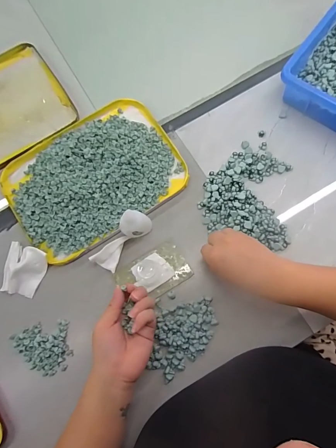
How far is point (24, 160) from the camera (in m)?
0.460
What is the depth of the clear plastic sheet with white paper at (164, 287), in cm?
44.5
